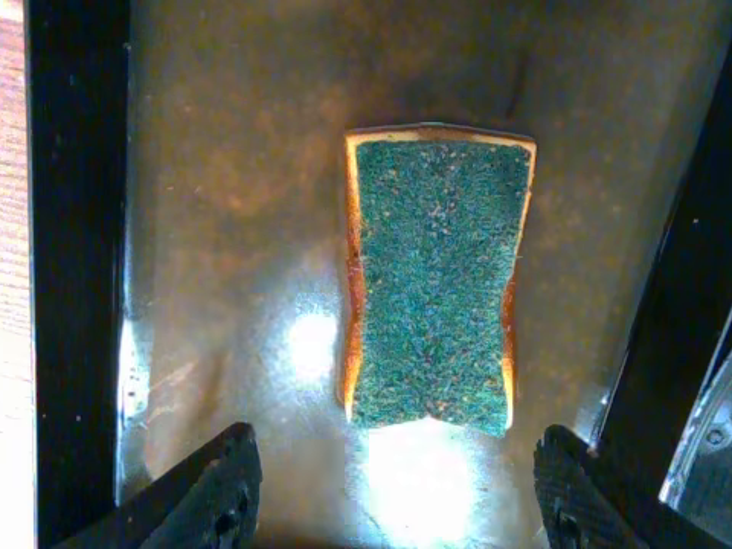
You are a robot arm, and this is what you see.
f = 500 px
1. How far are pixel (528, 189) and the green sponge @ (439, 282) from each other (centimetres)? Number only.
3.6
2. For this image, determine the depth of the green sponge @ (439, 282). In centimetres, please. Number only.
14.4
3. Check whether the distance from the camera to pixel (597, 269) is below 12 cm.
no
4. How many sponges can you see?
Just one
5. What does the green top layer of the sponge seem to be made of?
It looks like a rough, fibrous scouring material.
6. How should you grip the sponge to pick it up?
Close your fingers gently on its narrowed sides, since it is likely soft and will squash.
